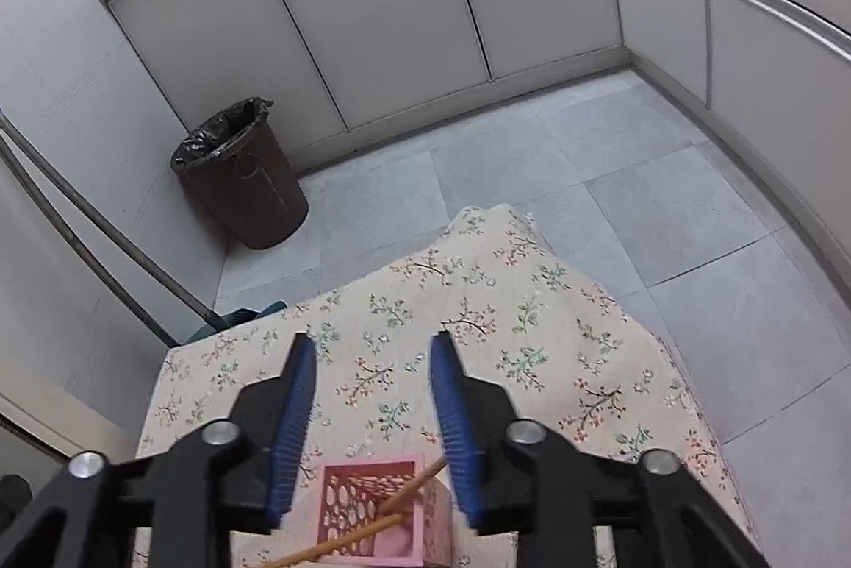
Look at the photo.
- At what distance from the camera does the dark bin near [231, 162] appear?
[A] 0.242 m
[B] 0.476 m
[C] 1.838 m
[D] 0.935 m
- [D]
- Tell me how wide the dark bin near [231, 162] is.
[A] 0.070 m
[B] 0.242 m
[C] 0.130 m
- [B]
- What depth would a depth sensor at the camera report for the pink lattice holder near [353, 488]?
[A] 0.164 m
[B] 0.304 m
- [B]
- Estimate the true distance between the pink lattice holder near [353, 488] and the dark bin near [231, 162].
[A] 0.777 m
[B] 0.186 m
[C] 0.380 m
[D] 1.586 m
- [A]
